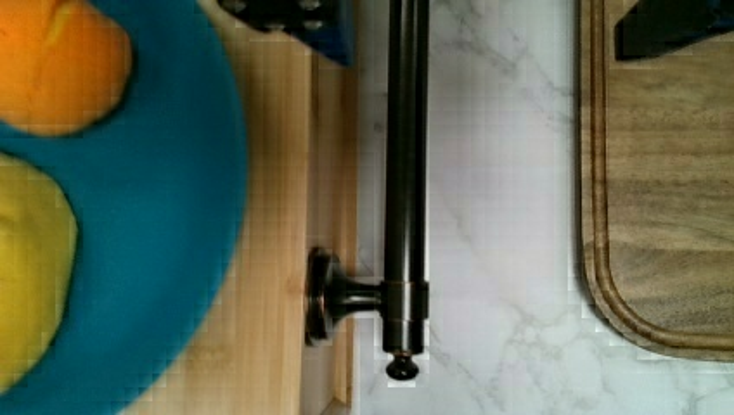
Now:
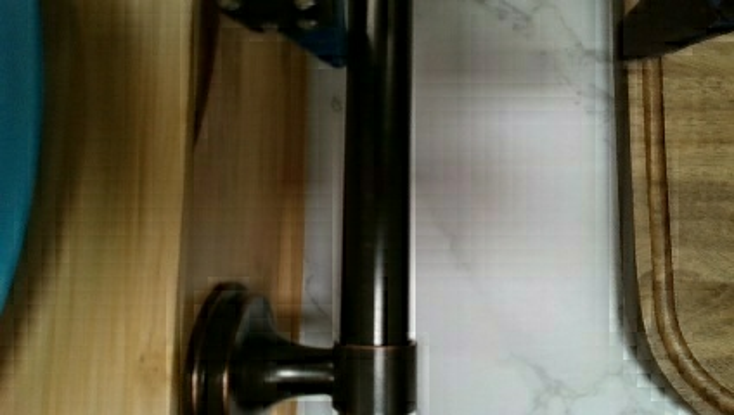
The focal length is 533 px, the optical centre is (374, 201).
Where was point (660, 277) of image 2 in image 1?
[600, 245]
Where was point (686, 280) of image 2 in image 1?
[617, 247]
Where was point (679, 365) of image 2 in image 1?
[611, 303]
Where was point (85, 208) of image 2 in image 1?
[255, 205]
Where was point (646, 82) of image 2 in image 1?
[593, 110]
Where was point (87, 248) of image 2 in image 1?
[257, 226]
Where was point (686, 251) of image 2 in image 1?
[618, 227]
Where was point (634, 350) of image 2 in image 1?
[583, 295]
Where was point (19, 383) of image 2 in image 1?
[224, 294]
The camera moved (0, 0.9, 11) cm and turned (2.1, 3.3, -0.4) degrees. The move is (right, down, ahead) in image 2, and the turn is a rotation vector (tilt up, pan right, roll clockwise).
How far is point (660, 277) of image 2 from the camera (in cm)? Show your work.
Match in image 1: (600, 245)
Lens distortion: small
With the camera's turn undone = (600, 245) rotated by (-2.1, -3.3, 0.4) degrees = (565, 265)
Shift in x = 565 - 660 = -95 px
Pixels from centre = 565 - 374 = 191 px
Depth = (focal length * move right - pixels from centre * move ahead) / shift = (533 * 0 - 191 * 11) / (-95) = (0 - 2101) / (-95) = -2101 / (-95) = 22.1 cm
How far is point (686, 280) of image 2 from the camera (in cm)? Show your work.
Match in image 1: (617, 247)
Lens distortion: small
With the camera's turn undone = (617, 247) rotated by (-2.1, -3.3, 0.4) degrees = (581, 267)
Shift in x = 581 - 686 = -105 px
Pixels from centre = 581 - 374 = 207 px
Depth = (focal length * move right - pixels from centre * move ahead) / shift = (533 * 0 - 207 * 11) / (-105) = (0 - 2277) / (-105) = -2277 / (-105) = 21.7 cm
